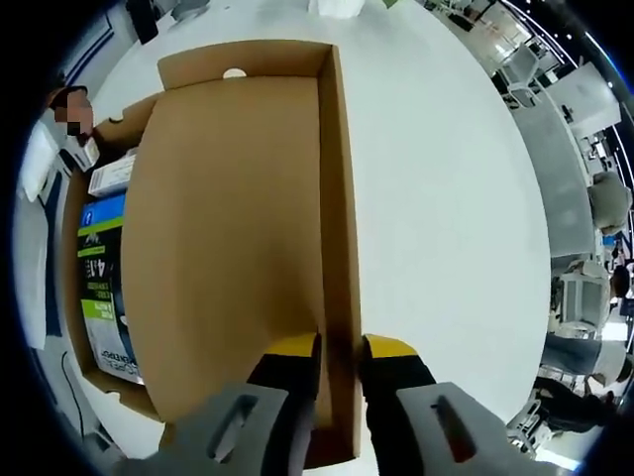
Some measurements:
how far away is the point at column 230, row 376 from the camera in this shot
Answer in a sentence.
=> I'd say 12.4 centimetres.
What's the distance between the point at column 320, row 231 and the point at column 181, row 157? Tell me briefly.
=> Looks like 14.2 centimetres.
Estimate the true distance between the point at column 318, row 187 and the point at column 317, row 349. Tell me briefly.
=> About 10.9 centimetres.
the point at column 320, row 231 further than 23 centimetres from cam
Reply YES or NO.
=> NO
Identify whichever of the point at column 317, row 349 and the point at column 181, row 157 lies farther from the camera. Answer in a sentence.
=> The point at column 181, row 157 is more distant.
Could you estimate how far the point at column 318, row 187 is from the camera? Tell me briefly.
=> About 15.1 centimetres from the camera.
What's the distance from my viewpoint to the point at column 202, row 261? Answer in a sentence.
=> That's 13.4 centimetres.
